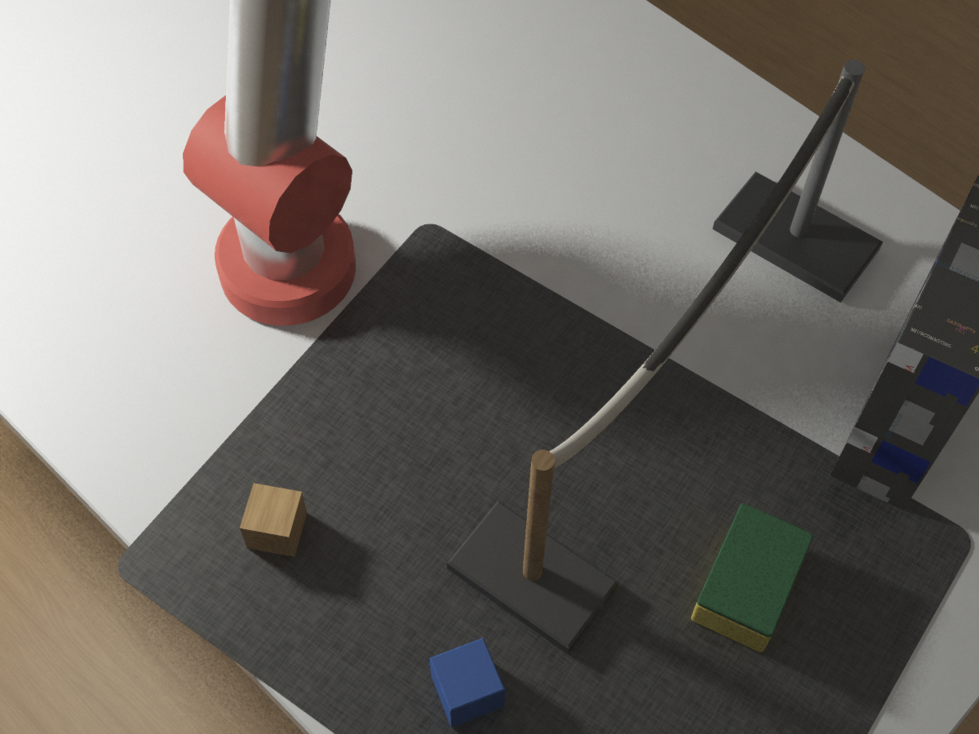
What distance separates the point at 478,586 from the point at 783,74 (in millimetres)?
1373

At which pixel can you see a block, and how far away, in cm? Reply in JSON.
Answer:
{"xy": [273, 519], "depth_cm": 100.5}

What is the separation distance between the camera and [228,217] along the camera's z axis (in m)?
1.193

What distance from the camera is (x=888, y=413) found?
0.965 metres

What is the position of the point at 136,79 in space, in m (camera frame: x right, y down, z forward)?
(-0.329, -0.268, 1.273)

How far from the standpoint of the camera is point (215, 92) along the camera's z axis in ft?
4.152

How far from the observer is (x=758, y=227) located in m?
1.008

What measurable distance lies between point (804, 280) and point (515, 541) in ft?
1.142

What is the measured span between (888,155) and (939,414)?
3.981 ft

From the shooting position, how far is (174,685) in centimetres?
163.4

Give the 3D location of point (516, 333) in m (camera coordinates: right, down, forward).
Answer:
(0.023, -0.028, 1.133)

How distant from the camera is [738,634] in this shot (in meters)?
0.985

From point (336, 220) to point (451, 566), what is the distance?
12.56 inches

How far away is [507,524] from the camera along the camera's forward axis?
1.028 meters

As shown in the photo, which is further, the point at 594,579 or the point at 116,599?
the point at 116,599

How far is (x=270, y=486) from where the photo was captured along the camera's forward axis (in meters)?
1.018

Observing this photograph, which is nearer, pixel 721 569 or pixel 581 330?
pixel 721 569

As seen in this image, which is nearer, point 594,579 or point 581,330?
point 594,579
